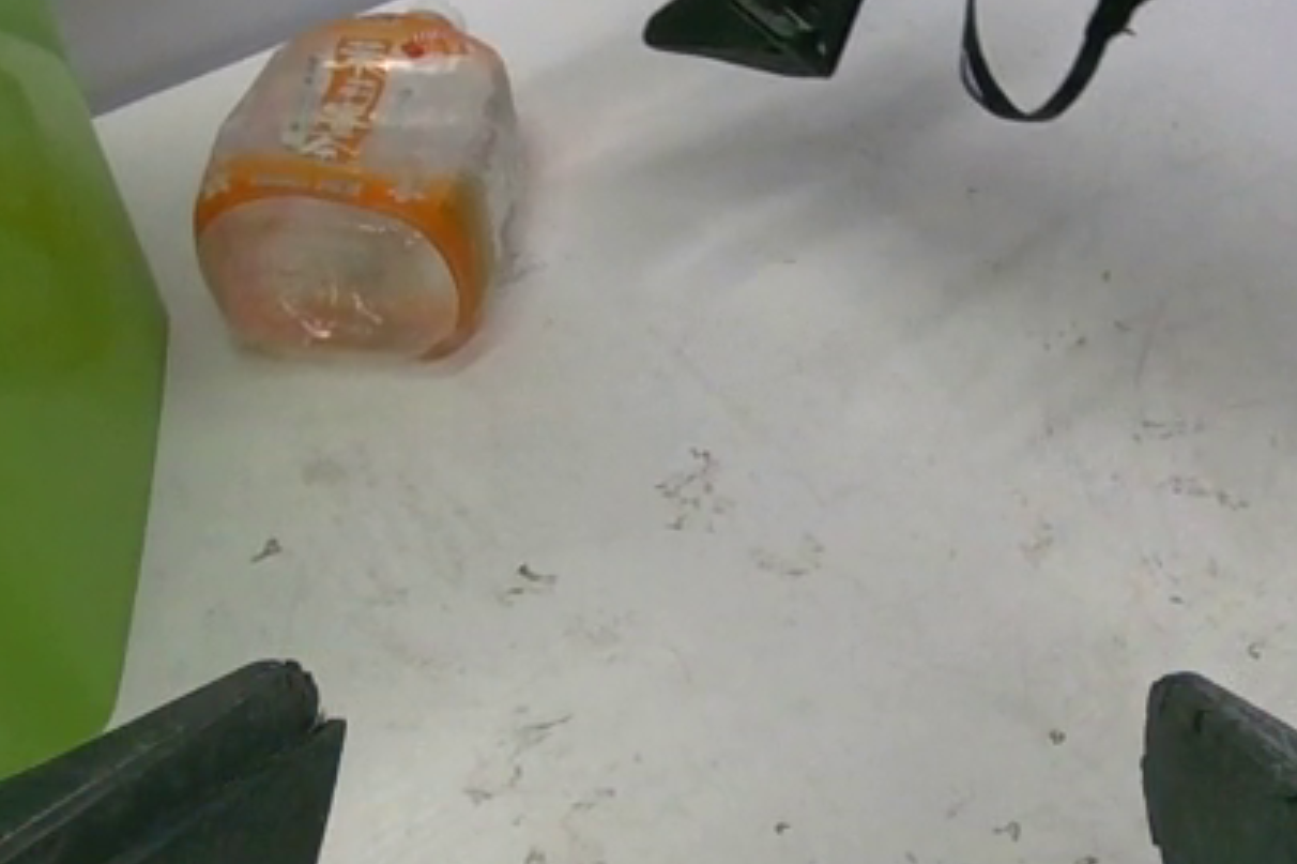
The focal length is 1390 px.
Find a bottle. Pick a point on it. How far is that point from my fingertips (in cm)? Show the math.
Where the fingertips would meet: pixel (727, 696), depth ≈ 14.9 cm
Bottle: pixel (361, 168), depth ≈ 51.3 cm
Ahead = object depth - fingertip depth = 51.3 - 14.9 = 36.4 cm
Right of the fingertips ≈ -14.8 cm
Down from the fingertips ≈ -15.3 cm
Total distance = √(ahead² + right² + down²) = √(36.4² + (-14.8)² + (-15.3)²) = 42.2 cm
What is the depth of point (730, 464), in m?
0.516
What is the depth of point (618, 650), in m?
0.469
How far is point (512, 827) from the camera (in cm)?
43.1
